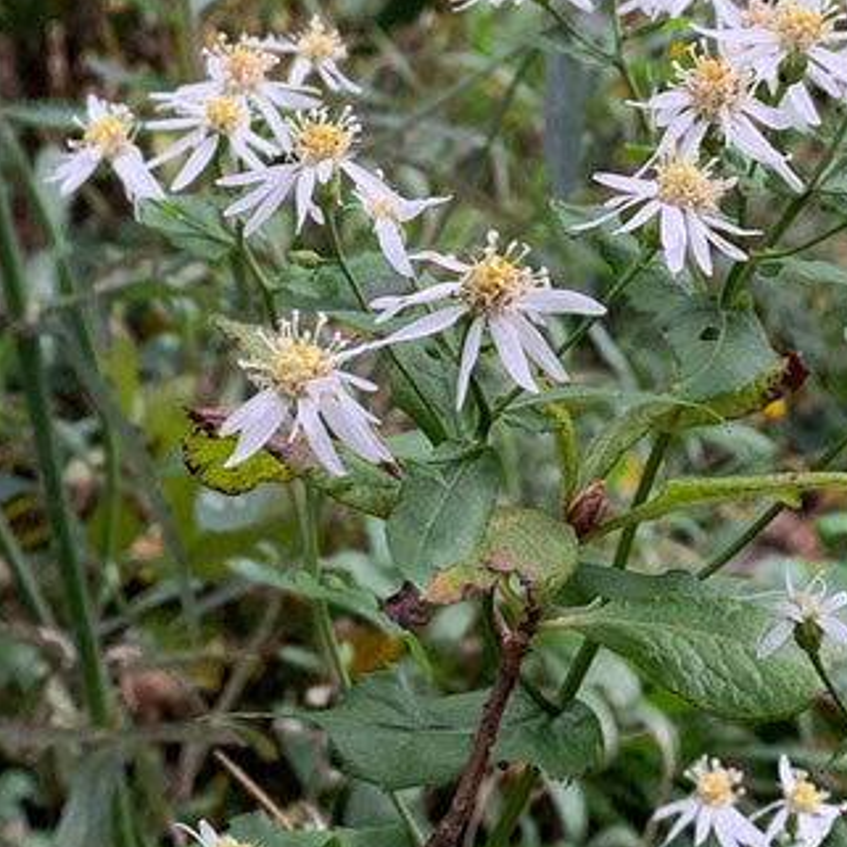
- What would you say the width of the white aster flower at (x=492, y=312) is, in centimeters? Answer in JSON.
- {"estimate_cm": 3.2}
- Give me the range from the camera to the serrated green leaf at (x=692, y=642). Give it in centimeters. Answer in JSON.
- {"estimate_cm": 33.4}
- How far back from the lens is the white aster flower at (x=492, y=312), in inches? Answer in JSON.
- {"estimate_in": 13.6}
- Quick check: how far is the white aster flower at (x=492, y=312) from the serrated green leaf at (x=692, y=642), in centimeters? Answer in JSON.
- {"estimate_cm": 5.2}
